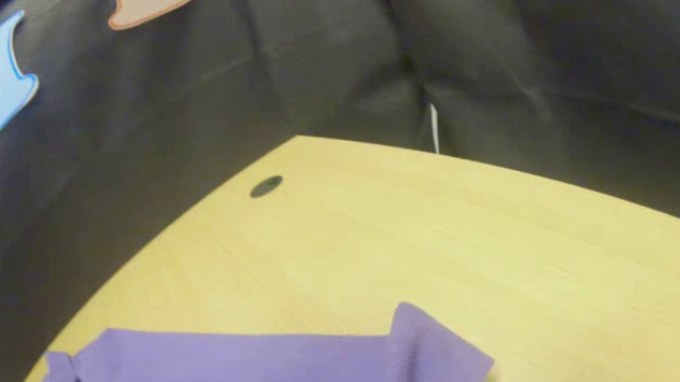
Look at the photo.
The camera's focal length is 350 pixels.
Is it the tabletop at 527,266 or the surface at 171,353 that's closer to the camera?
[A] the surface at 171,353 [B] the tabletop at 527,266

[B]

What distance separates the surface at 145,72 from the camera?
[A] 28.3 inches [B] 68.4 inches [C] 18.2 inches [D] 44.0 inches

[C]

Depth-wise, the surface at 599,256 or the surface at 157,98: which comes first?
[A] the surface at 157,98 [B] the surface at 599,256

[B]

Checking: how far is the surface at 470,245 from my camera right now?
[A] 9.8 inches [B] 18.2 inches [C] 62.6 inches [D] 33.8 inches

[A]

